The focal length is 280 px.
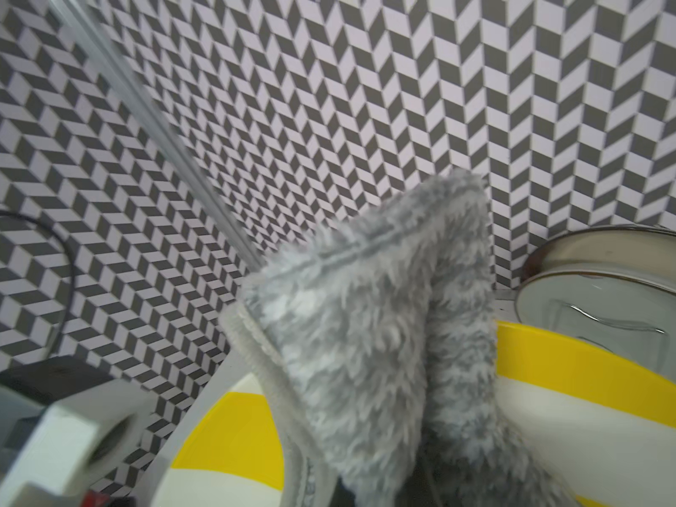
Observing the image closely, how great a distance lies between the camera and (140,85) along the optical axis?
475mm

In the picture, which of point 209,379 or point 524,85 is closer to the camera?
point 524,85

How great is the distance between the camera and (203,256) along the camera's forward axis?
610 millimetres

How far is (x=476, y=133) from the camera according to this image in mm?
330

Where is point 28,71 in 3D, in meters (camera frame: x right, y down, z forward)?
(-0.393, -0.216, 0.401)

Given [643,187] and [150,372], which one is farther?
[150,372]

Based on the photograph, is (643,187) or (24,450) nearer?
(24,450)

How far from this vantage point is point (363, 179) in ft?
1.44

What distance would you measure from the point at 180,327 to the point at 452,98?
1.904 feet

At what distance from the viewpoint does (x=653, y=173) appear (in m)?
0.28

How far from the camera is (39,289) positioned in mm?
415

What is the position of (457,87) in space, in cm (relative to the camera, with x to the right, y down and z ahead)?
(13.4, -17.2, 31.0)

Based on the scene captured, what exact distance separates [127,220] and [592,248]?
0.63 meters

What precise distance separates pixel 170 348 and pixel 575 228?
68.1 centimetres

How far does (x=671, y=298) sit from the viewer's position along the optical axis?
0.19m

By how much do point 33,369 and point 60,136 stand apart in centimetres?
44.3

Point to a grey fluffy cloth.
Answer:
(379, 350)

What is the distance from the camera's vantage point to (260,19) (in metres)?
0.35
